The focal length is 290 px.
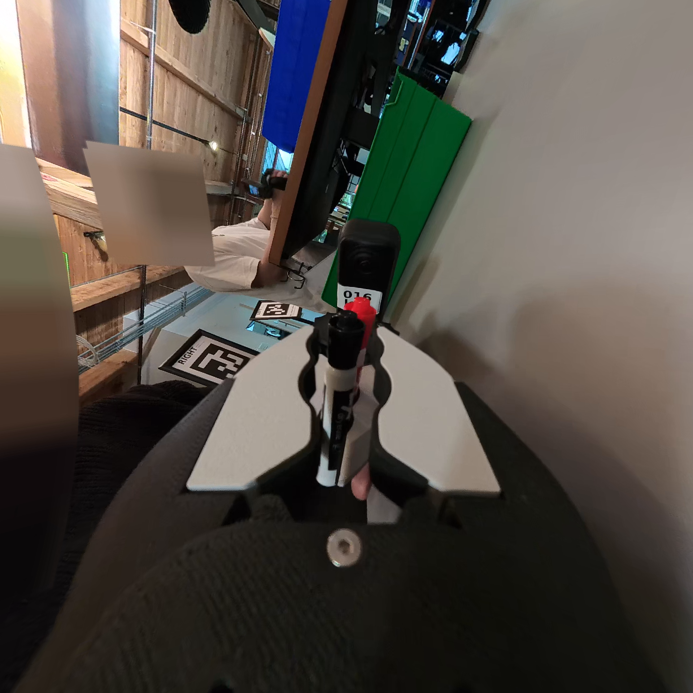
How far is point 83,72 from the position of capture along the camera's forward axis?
5.877 feet

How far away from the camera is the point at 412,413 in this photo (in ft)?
0.274

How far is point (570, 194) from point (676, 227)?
0.214 ft

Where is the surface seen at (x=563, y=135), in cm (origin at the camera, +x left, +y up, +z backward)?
(-12.2, 11.9, -16.4)

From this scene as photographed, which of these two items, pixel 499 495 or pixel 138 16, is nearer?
pixel 499 495

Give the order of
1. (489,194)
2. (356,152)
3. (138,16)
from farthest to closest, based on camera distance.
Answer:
1. (138,16)
2. (356,152)
3. (489,194)

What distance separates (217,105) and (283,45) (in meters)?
5.325

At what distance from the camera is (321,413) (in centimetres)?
17.1

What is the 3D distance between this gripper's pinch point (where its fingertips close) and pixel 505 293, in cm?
9.8

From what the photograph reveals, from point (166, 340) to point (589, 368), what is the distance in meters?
5.001

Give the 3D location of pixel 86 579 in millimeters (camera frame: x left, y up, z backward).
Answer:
(44, -39, -49)

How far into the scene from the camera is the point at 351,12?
59.4 centimetres

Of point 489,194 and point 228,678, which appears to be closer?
point 228,678

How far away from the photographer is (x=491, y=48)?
14.54 inches

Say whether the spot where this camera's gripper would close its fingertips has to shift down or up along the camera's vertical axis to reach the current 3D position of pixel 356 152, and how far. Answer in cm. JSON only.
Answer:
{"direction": "up", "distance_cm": 97.0}

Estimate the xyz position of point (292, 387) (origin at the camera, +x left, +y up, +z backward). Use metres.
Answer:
(0.017, -0.013, -0.091)

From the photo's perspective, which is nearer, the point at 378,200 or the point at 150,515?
the point at 150,515

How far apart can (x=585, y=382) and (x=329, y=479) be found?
0.146 metres

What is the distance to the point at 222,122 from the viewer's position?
4827mm

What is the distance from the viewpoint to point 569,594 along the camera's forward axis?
4.9 centimetres

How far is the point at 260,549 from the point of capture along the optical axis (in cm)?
5.0

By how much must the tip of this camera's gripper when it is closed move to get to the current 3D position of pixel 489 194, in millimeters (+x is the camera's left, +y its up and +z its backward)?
(-115, 115, -88)

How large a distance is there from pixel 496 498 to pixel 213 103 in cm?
609.6

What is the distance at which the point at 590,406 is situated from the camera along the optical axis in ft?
0.325

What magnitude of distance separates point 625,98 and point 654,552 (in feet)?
0.584

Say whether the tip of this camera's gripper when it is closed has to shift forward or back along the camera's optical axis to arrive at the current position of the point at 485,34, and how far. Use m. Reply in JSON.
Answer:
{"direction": "forward", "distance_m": 0.280}

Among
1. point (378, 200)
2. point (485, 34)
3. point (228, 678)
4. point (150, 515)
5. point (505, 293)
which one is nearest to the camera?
point (228, 678)
